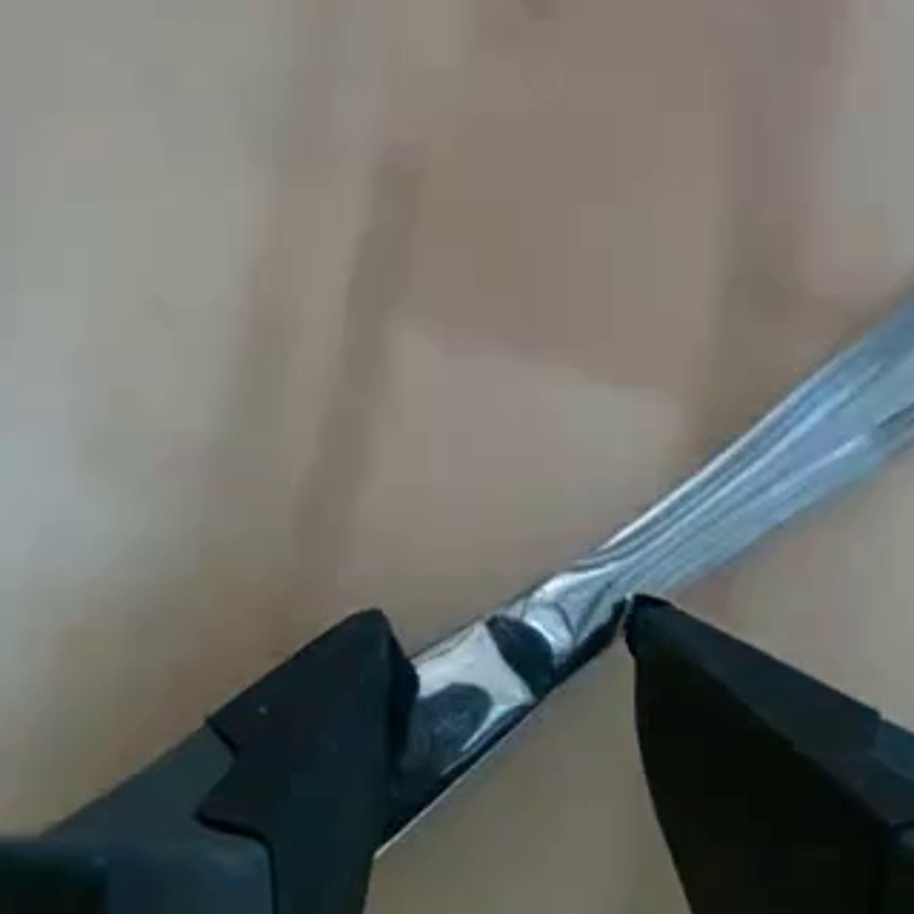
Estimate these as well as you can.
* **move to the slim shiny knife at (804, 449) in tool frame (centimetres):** right: 4, up: 2 and forward: 1
